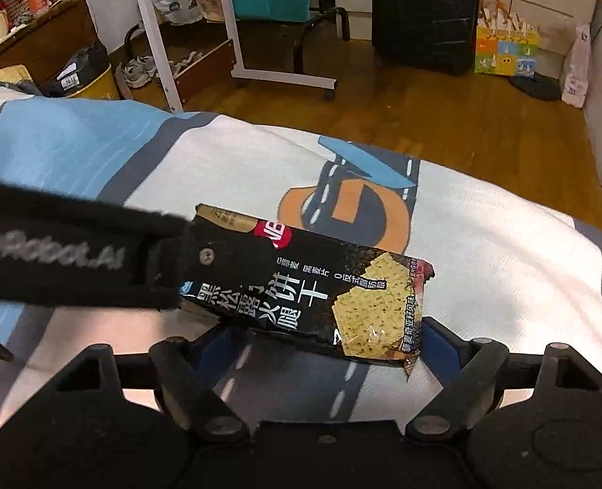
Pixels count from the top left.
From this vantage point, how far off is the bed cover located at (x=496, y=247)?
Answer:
About 175 mm.
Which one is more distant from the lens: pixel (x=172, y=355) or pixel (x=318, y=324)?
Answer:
Pixel (x=318, y=324).
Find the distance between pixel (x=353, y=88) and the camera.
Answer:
About 1077 mm.
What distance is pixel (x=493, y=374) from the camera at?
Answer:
About 72 mm.
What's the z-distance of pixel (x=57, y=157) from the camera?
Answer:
About 289 mm.
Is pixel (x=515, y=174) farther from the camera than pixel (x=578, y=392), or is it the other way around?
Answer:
Pixel (x=515, y=174).
